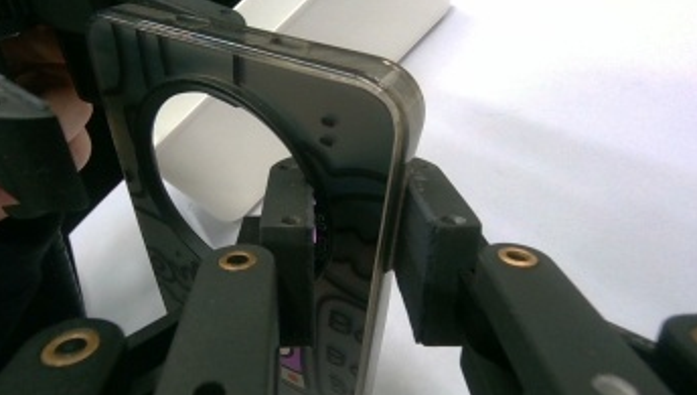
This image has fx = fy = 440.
Can you tell how far the phone at pixel (197, 163) is from the camera? [m] Roughly is fine. Reply in plain English. Relative to the camera, the phone at pixel (197, 163) sits at a depth of 0.29 metres.
So how far away from us is the white bin at pixel (337, 21) in this picture? [m] Roughly is fine. Reply in plain English. From where the picture was taken, the white bin at pixel (337, 21) is about 0.31 metres away.
How distant is the phone at pixel (197, 163) from the white bin at pixel (337, 21)? [m] Roughly is fine. Reply in plain English. The distance from the white bin at pixel (337, 21) to the phone at pixel (197, 163) is 0.14 metres.
Let me check the distance from the spot at (355, 27) to the spot at (136, 238). [m] Roughly is fine. Reply in plain English. The distance from the spot at (355, 27) to the spot at (136, 238) is 0.27 metres.
How far from the camera would you say the spot at (136, 238) is? [m] Roughly is fine. Reply in plain English. From the lens, the spot at (136, 238) is about 0.40 metres away.
Could you estimate how far the spot at (586, 258) is from the camera? [m] Roughly is fine. Reply in plain English. In camera coordinates, the spot at (586, 258) has a depth of 0.20 metres.
What's the z-distance of the spot at (355, 27) from the camera? [m] Roughly is fine. Reply in plain English. The distance between the camera and the spot at (355, 27) comes out to 0.32 metres.
Compute the norm of the vector from the spot at (377, 169) to the spot at (159, 298). [m] Roughly is fine. Reply in plain English. The distance of the spot at (377, 169) from the spot at (159, 298) is about 0.31 metres.
